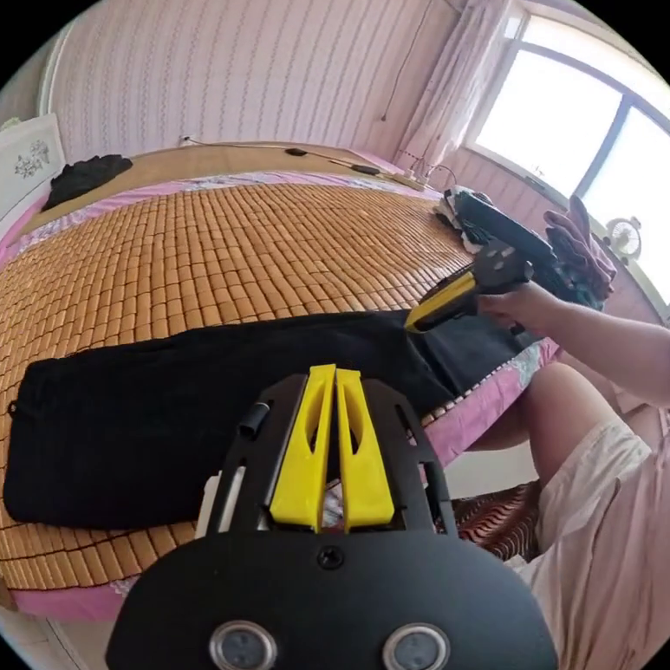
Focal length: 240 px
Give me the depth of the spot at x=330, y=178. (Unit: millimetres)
around 958 millimetres

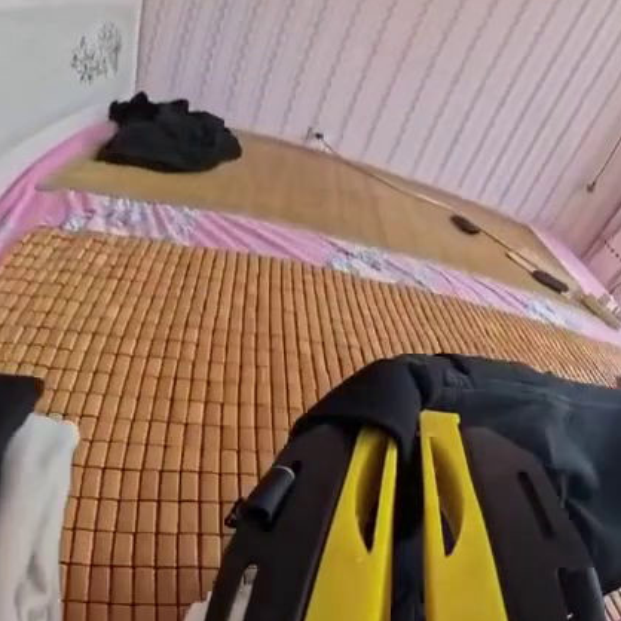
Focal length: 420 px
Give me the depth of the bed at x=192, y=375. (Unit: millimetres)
around 643 millimetres

